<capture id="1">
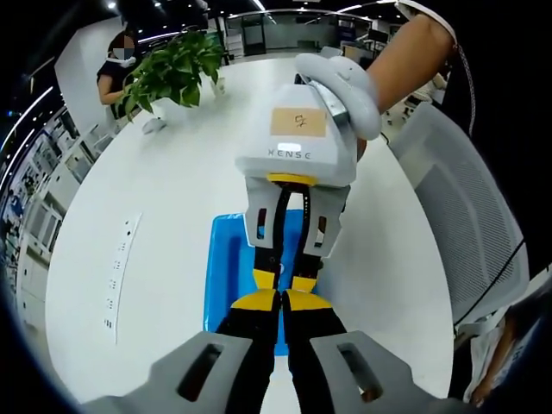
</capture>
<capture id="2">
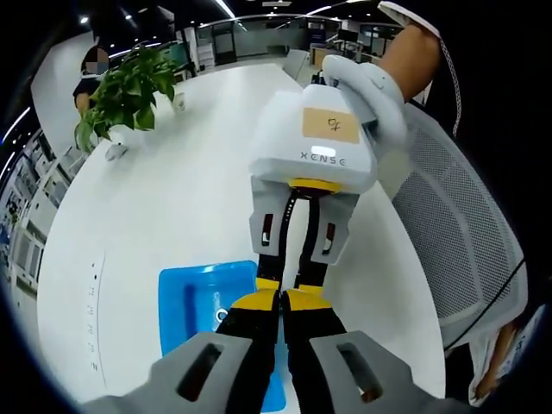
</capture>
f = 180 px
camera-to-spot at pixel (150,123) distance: 37.4 cm.
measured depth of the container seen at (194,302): 19.7 cm.
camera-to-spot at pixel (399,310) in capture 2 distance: 17.8 cm.
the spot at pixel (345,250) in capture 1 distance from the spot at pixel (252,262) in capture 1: 13.4 cm.
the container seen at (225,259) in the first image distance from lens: 23.7 cm.
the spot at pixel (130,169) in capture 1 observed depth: 41.4 cm.
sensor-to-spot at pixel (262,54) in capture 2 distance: 464.6 cm.
